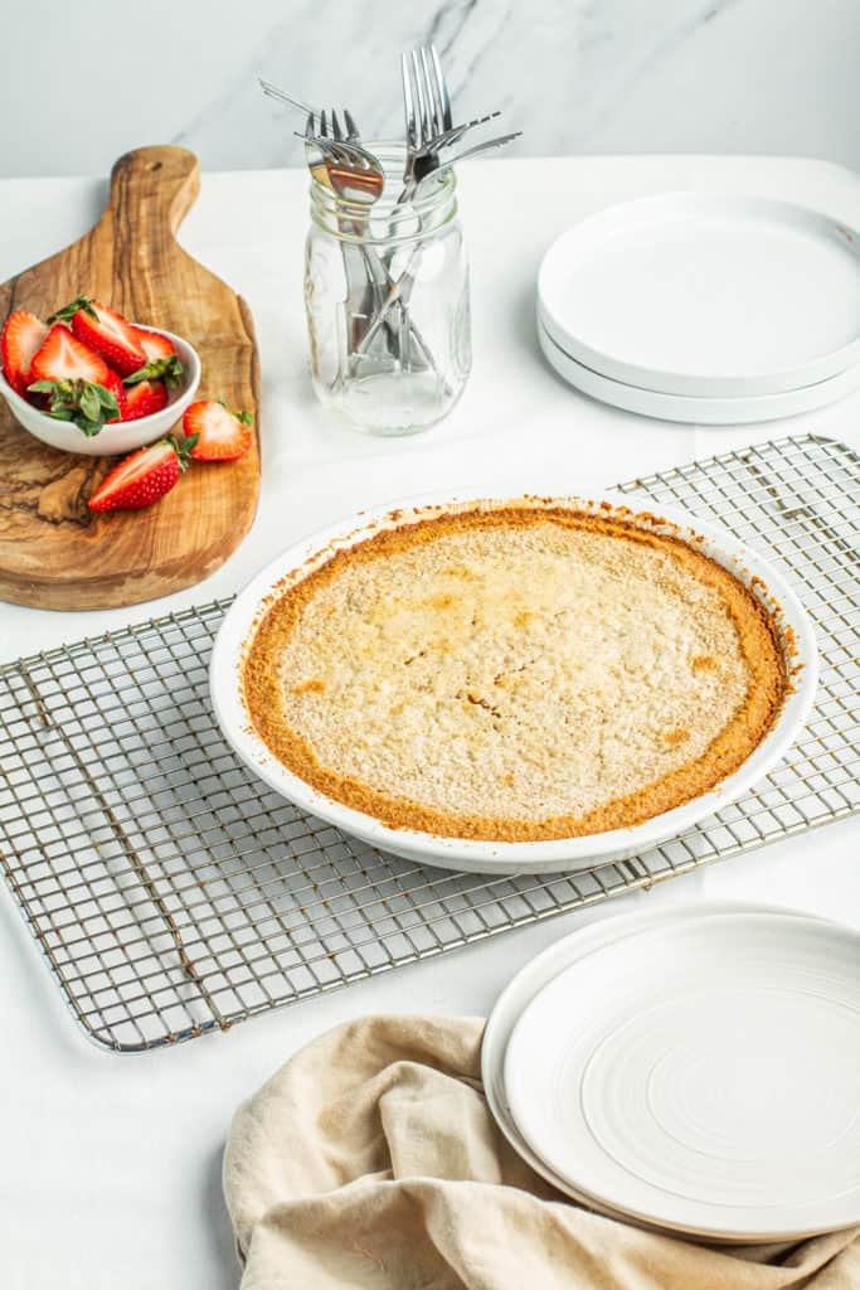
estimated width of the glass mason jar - 0.088 m
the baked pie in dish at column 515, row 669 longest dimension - 0.246 m
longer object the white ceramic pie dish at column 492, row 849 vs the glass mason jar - the white ceramic pie dish
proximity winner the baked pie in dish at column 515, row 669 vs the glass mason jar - the baked pie in dish
